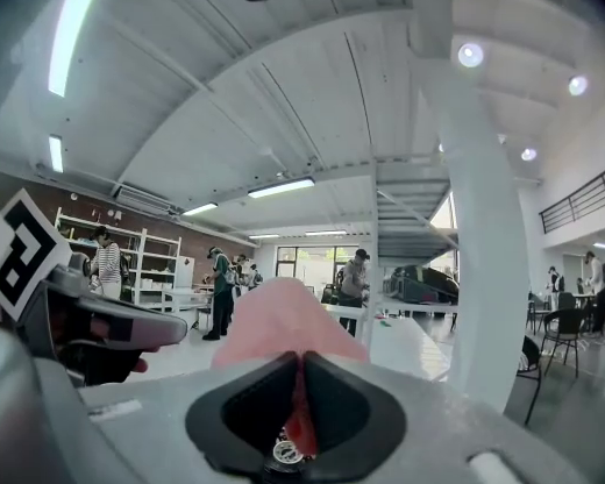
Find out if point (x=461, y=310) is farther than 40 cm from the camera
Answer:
Yes.
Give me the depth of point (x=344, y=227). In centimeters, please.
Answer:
The camera is 480.2 cm from point (x=344, y=227).
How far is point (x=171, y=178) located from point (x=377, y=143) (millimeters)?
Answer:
The distance is about 3653 mm.
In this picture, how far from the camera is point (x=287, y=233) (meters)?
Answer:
It's roughly 5.130 m from the lens.
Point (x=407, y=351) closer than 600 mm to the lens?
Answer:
No.
